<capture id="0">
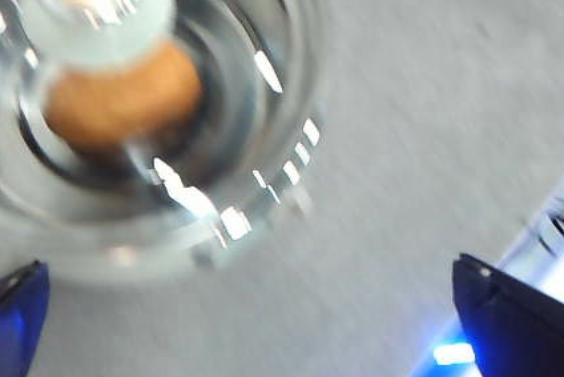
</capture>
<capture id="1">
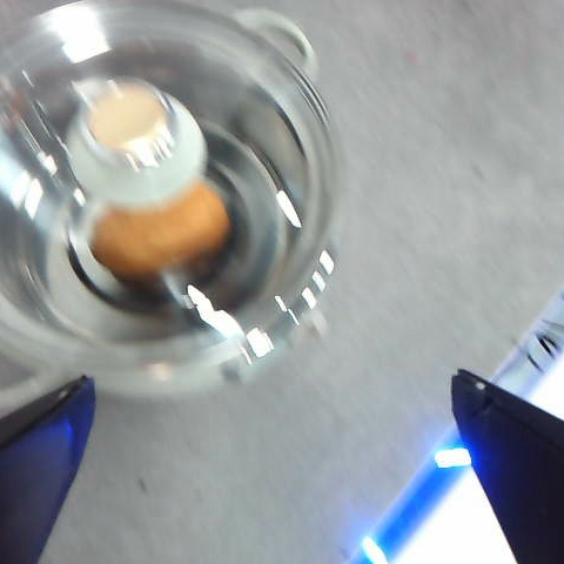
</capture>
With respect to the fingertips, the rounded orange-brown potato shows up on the left side of the frame.
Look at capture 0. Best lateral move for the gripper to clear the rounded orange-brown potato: right.
